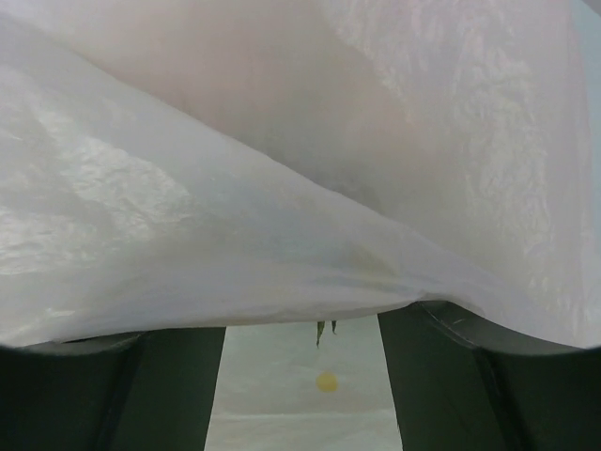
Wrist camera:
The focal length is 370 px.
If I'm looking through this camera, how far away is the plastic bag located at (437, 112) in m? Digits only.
0.189
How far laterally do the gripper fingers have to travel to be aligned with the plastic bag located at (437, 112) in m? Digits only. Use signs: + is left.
-0.072
